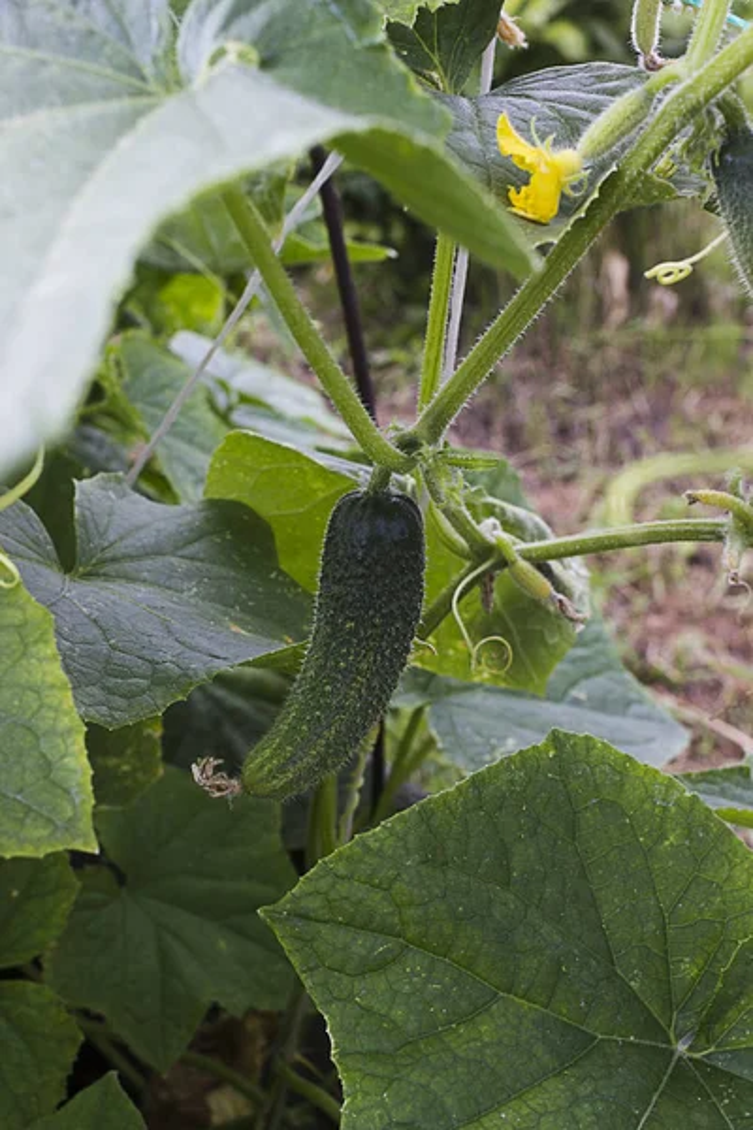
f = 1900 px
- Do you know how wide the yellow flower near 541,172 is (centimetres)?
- Something like 3.4 cm.
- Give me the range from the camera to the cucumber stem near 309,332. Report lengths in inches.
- Approximately 23.3 in.
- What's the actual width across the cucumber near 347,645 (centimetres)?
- Around 3.2 cm across.
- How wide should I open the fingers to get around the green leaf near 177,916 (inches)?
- About 4.4 in across.
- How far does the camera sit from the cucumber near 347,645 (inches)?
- 24.9 in from the camera.
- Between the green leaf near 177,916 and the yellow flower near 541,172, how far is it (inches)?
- I get 15.9 in.
